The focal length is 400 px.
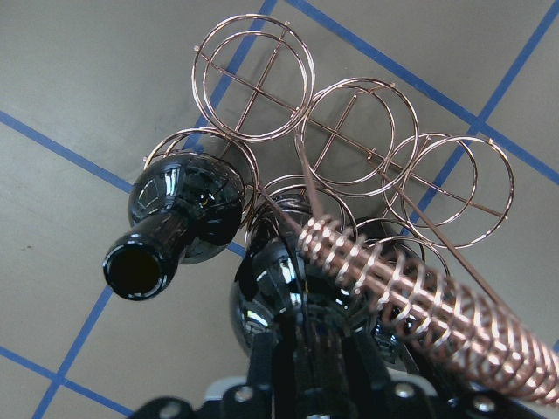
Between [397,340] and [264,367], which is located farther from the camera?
[397,340]

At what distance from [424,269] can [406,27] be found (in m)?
0.312

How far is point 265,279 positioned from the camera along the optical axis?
0.188m

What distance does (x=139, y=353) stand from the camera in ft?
1.489

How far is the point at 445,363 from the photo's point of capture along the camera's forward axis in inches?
5.53

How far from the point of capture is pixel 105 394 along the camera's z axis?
46.5 centimetres

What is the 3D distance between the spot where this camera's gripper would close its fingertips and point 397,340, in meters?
0.100

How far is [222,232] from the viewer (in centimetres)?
24.5

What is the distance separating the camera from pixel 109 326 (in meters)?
0.445

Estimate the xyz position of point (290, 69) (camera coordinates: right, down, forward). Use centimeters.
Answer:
(0.5, -13.3, 39.0)

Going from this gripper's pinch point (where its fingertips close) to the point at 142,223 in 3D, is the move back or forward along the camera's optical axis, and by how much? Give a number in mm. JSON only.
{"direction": "forward", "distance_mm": 26}

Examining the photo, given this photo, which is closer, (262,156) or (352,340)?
(352,340)

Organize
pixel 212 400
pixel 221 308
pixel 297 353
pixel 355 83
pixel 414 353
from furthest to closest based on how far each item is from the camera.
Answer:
pixel 221 308 → pixel 355 83 → pixel 414 353 → pixel 297 353 → pixel 212 400

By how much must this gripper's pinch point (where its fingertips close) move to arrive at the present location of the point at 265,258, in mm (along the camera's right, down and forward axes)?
(-20, -35, 38)

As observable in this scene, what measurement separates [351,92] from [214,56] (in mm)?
137

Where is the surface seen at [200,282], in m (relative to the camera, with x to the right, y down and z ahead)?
(-0.091, 0.082, 0.436)

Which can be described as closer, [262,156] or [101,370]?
[262,156]

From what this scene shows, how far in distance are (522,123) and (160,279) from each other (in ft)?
1.299

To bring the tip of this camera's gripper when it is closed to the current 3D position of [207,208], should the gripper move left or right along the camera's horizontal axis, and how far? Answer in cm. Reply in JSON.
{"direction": "left", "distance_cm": 5.6}

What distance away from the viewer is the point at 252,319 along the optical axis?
0.187 meters

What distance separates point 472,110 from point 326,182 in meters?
0.163

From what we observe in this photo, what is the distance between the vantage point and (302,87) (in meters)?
0.394

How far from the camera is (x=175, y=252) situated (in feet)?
0.572

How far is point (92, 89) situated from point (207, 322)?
268 millimetres

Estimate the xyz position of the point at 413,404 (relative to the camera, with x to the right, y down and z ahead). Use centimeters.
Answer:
(3.4, 5.2, 10.6)

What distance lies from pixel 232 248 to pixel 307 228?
0.945 feet

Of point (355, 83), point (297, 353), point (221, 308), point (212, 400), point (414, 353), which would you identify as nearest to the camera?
point (212, 400)
